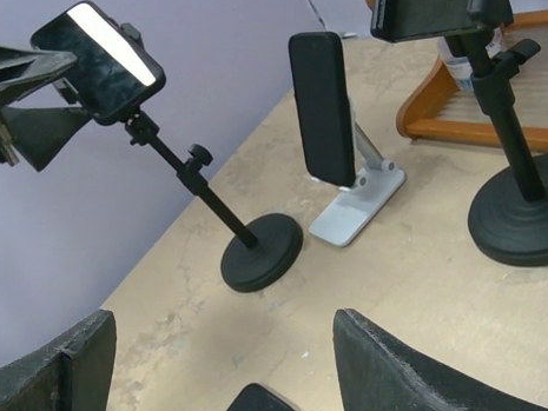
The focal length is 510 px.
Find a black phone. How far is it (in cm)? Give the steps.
Position in the image: (322, 105)
Edges: (313, 32), (334, 184)
Apparent size = sqrt((334 - 313)^2 + (184 - 32)^2) = 153 px
Actual size ≈ 14.8 cm
Distance = focal length * actual size / apparent size = 510 * 14.8 / 153 = 49.3 cm
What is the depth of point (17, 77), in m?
0.410
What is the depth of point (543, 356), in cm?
35.2
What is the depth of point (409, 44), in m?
0.716
